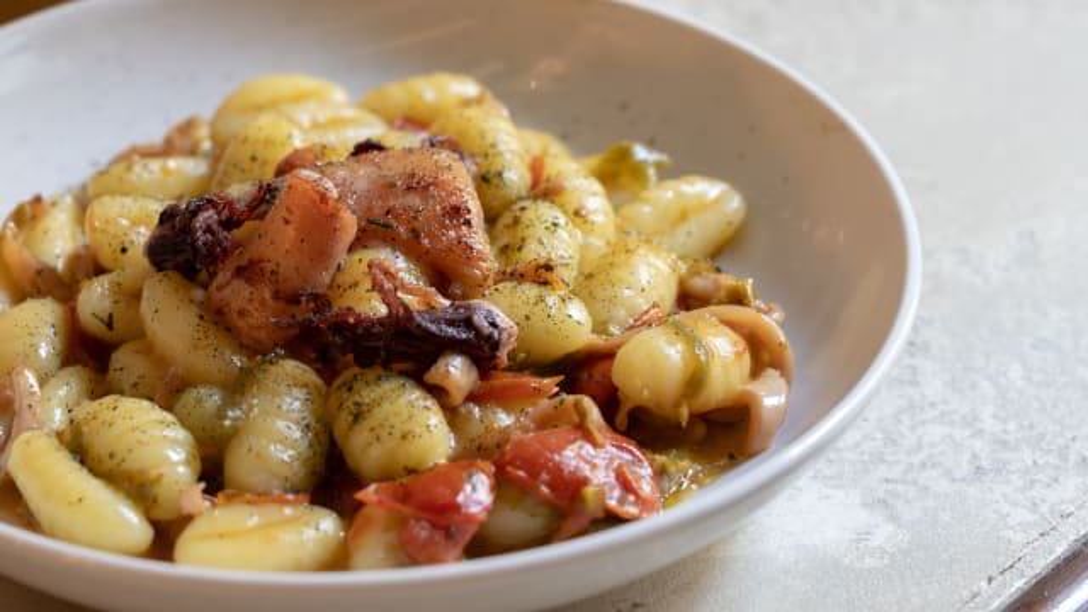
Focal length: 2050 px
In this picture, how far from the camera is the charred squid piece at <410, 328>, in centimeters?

41.6

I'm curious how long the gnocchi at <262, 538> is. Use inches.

1.2

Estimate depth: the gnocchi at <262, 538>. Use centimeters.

38.9

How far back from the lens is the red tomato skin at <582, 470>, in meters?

0.404

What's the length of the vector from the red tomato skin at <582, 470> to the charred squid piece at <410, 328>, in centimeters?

4.6

